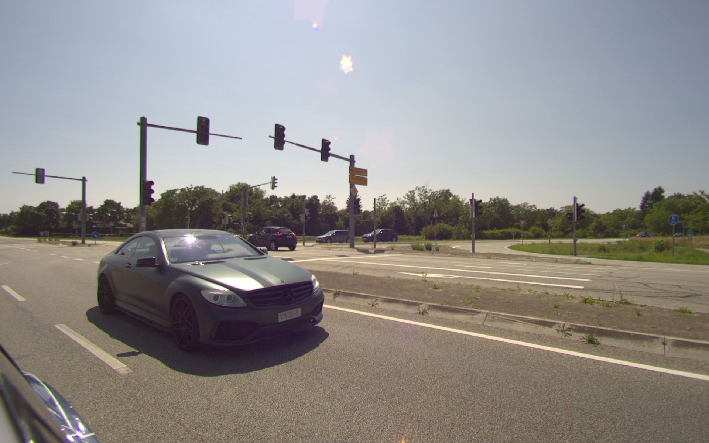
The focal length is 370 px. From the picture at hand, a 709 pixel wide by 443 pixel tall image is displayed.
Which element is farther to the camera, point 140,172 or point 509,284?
point 140,172

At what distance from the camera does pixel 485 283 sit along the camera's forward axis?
8.68 m

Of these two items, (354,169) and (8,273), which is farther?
(354,169)

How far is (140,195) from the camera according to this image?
16.9 metres

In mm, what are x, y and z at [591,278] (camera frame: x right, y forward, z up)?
(6082, 9242, -1427)

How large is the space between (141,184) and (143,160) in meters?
1.09

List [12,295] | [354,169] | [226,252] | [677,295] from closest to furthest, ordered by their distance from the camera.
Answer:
[226,252] < [677,295] < [12,295] < [354,169]

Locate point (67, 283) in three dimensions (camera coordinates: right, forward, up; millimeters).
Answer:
(-7406, 9685, -1623)

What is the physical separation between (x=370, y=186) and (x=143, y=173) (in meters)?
14.2

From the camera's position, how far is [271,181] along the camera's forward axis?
3839cm

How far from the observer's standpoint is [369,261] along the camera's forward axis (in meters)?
15.0

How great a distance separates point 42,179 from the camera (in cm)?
3369

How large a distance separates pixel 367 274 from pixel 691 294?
7.05m

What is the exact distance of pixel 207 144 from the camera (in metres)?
19.1

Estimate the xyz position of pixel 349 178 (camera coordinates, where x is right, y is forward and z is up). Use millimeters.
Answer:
(69, 25571, 2846)

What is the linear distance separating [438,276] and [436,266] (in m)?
2.67

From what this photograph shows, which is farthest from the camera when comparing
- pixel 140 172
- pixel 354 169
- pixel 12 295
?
pixel 354 169

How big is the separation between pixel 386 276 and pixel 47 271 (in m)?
11.5

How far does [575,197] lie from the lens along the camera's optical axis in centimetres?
2451

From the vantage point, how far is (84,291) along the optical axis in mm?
8520

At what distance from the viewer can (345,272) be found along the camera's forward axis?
36.9ft

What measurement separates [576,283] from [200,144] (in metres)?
17.4

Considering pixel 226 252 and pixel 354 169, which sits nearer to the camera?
pixel 226 252
